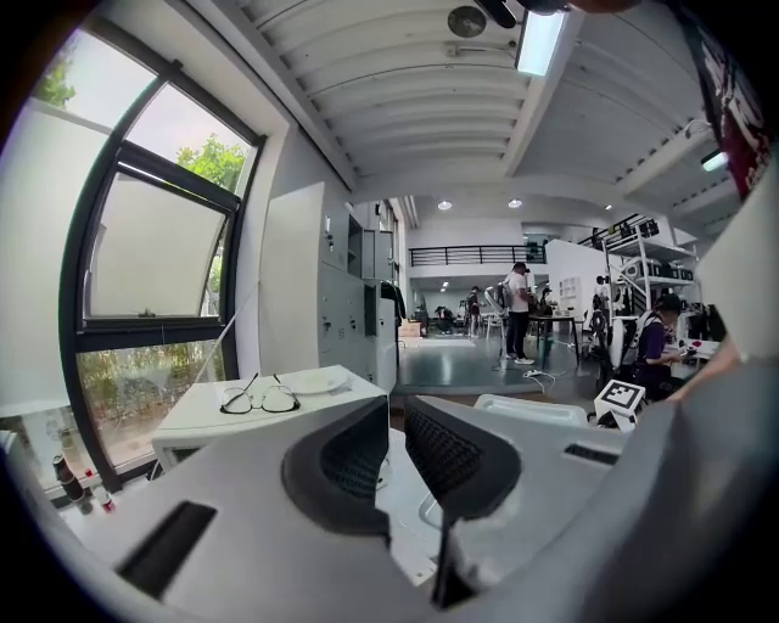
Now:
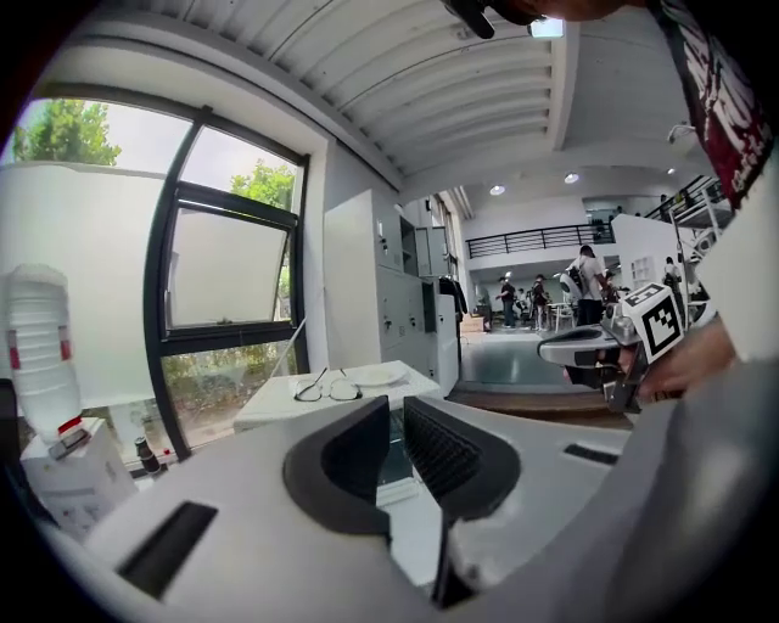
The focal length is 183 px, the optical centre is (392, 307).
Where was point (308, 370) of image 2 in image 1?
[237, 375]
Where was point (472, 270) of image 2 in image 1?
[412, 278]
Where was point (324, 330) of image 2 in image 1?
[256, 329]
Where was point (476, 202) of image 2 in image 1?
[423, 214]
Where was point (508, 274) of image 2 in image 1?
[445, 284]
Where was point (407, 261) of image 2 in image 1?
[351, 261]
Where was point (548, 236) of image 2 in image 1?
[485, 253]
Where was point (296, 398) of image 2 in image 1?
[222, 409]
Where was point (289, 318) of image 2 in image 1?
[217, 314]
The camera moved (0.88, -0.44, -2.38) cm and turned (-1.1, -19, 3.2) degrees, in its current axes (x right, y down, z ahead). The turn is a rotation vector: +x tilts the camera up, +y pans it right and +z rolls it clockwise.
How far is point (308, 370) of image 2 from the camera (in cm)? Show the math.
Same point in image 1: (237, 375)
Lens distortion: too large to triangulate
Depth ≈ 125.9 cm
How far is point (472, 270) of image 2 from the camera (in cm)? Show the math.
Same point in image 1: (412, 278)
Lens distortion: small
Corrected for the turn = (412, 278) rotated by (1.1, 19, -3.2) degrees = (476, 268)
Shift in x = 476 - 472 = 4 px, too small to triangulate
Depth ≈ 552.5 cm
